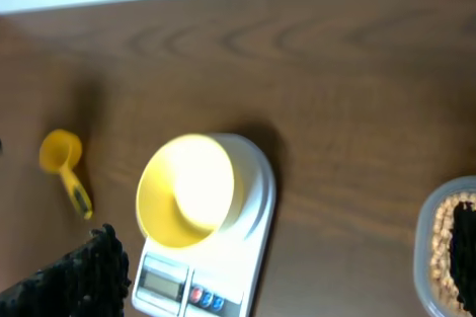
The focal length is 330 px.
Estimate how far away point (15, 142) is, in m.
0.611
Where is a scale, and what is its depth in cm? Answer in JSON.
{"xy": [197, 280], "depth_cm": 36.5}
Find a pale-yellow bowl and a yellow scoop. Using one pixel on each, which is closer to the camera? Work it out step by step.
Pale-yellow bowl: at (186, 196), depth ≈ 38.3 cm
Yellow scoop: at (61, 150), depth ≈ 52.3 cm
Comparison: 38.3 < 52.3
Closer to the camera: pale-yellow bowl
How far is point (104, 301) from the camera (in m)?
0.084
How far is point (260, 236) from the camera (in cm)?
35.5
